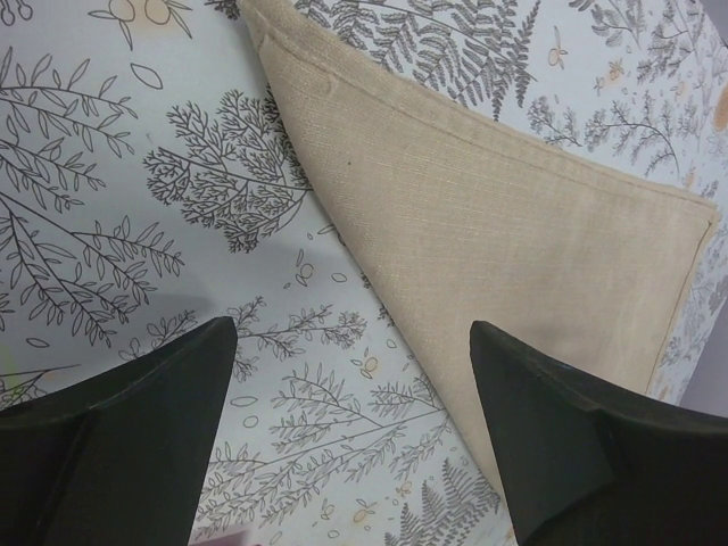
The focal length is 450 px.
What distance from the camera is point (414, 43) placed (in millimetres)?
174

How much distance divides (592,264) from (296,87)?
256 millimetres

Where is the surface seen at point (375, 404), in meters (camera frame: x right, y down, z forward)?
(0.011, 0.064, 0.226)

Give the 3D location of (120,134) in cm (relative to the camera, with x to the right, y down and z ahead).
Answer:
(-6.7, -4.1, 12.6)

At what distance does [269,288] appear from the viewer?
170mm

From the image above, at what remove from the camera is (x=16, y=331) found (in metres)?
0.13

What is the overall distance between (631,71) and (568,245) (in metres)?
0.11

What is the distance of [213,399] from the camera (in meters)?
0.13

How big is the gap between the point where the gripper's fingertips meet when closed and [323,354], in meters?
0.05

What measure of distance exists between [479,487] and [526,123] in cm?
24.9

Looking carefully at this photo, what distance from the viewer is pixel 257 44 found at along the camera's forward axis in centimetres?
13.2

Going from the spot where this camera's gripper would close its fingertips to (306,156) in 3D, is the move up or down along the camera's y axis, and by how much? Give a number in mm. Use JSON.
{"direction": "up", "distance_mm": 59}

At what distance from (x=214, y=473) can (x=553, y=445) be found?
0.466 ft

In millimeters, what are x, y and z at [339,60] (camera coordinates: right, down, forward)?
(-5, -71, 145)

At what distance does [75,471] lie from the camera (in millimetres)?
66

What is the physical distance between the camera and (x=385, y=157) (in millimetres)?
178

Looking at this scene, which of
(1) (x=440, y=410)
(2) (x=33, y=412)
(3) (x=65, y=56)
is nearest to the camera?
(2) (x=33, y=412)

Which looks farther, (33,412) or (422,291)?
(422,291)

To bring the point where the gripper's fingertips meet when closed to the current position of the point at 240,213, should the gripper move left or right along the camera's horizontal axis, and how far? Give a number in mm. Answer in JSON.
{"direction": "left", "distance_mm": 38}

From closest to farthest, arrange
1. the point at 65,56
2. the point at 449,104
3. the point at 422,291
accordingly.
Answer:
the point at 65,56
the point at 449,104
the point at 422,291

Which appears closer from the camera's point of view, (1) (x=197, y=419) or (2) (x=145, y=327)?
(1) (x=197, y=419)

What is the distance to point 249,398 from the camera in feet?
0.59

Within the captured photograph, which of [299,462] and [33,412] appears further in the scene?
[299,462]

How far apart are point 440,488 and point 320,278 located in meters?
0.19

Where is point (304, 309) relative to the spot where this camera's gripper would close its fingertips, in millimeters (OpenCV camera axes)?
(-19, -5, 33)

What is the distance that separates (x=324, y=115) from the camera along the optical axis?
15.0 centimetres

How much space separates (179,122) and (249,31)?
0.118 feet
